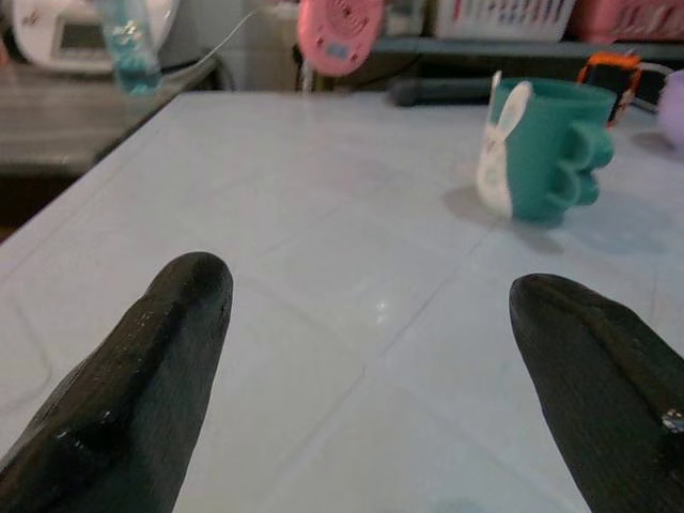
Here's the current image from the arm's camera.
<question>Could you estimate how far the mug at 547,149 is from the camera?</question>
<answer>The mug at 547,149 sits about 27.9 centimetres away.</answer>
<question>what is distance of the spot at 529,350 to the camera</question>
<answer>It's 9.6 centimetres away.</answer>
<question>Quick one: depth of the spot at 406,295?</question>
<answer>Its depth is about 25.4 centimetres.</answer>
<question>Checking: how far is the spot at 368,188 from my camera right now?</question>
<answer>About 37.8 centimetres.</answer>
